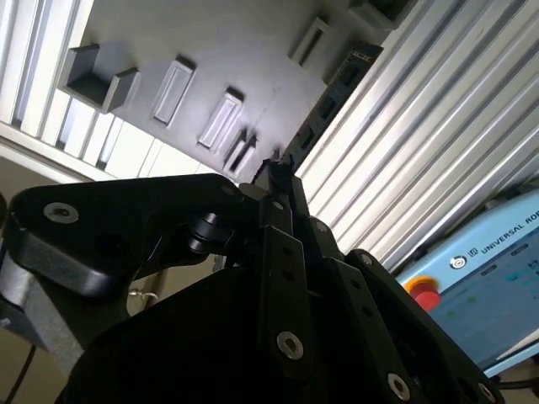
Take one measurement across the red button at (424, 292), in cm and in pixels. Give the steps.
Real size ≈ 3.0 cm
Opposite edges: (417, 284), (436, 306)
Size in pixels = sqrt((436 - 417)^2 + (306 - 284)^2) = 29 px
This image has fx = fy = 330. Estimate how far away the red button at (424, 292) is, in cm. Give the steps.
Depth = focal length * real size / size in pixels = 330 * 3.0 / 29 = 34.1 cm
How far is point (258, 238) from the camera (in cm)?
9.6
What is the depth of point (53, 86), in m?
0.289
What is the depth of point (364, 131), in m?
0.312
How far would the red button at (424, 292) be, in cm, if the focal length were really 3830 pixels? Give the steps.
Depth = focal length * real size / size in pixels = 3830 * 3.0 / 29 = 396.2 cm
